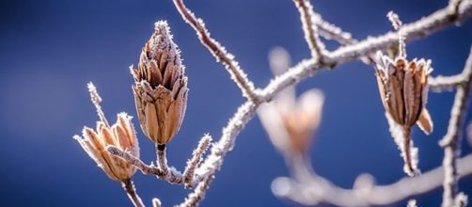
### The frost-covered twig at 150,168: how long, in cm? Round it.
About 4 cm.

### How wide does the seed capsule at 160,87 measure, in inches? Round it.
About 1 in.

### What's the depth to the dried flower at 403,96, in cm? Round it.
About 45 cm.

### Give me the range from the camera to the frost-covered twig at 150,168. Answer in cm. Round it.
About 42 cm.

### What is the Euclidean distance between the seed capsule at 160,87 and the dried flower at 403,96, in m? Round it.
About 0.12 m.

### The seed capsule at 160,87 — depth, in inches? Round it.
About 16 in.

